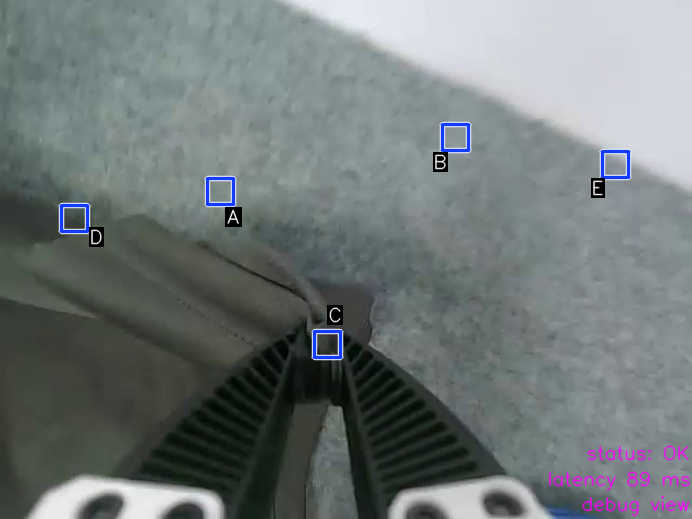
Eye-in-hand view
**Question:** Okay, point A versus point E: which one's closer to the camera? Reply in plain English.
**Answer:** Looks like point A.

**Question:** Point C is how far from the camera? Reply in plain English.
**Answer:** 13.2 cm from the camera.

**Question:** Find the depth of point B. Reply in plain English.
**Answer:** Roughly 33.4 cm from the viewpoint.

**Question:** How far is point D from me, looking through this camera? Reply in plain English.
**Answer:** Roughly 26.3 cm.

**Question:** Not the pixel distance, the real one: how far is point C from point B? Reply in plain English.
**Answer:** ~24.0 cm

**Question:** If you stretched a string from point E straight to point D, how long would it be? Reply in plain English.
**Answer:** Estimated: 36.2 cm.

